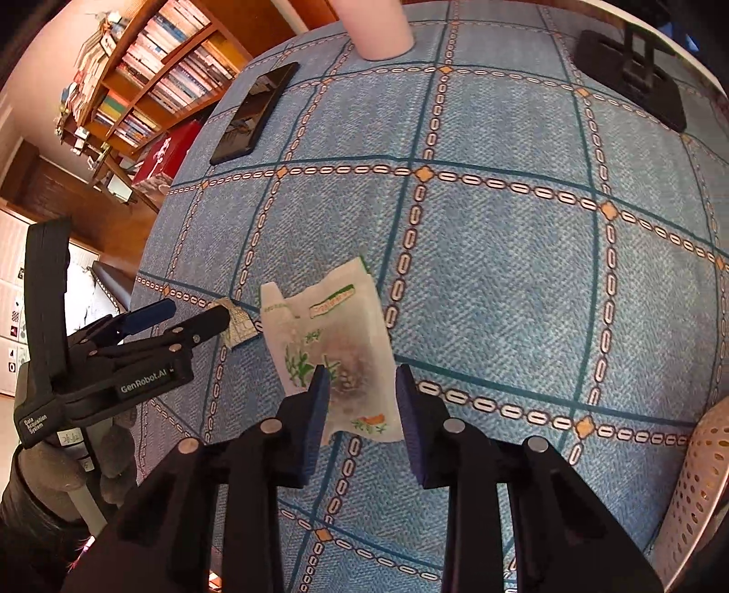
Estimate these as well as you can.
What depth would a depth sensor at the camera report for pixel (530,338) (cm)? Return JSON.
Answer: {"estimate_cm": 12.7}
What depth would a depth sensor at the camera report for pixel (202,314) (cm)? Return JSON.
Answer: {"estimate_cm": 16.2}
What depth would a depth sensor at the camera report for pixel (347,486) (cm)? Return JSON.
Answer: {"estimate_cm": 14.7}
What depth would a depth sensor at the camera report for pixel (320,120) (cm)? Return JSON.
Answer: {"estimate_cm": 21.4}
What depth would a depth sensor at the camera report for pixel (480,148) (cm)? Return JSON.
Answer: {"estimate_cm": 15.6}
